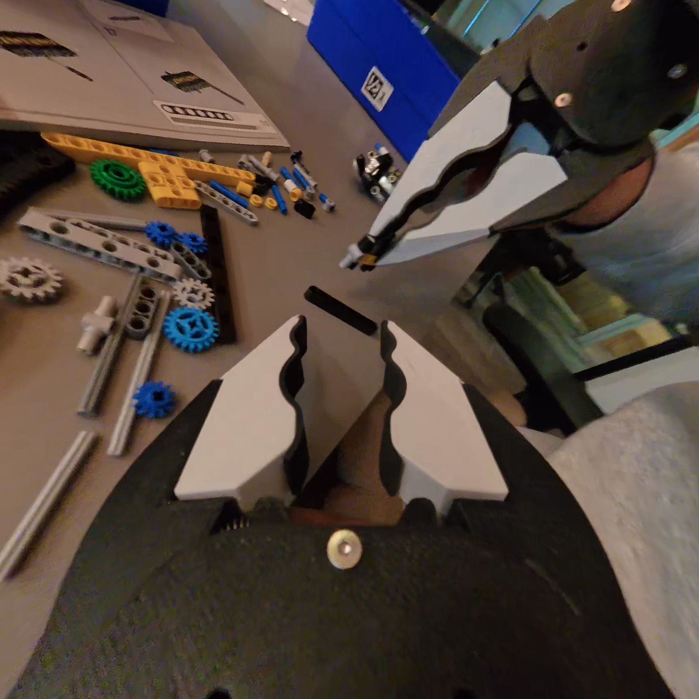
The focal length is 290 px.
range to point (25, 423):
3.6 inches
point (263, 198) depth (from camera):
8.2 inches
spatial distance point (403, 496) to point (72, 110):
8.7 inches
closest to lens, point (72, 110) or point (289, 123):
point (72, 110)
depth diff point (597, 311) - point (403, 496):
135.4 inches
measured distance point (289, 123) to point (263, 198):
5.1 inches
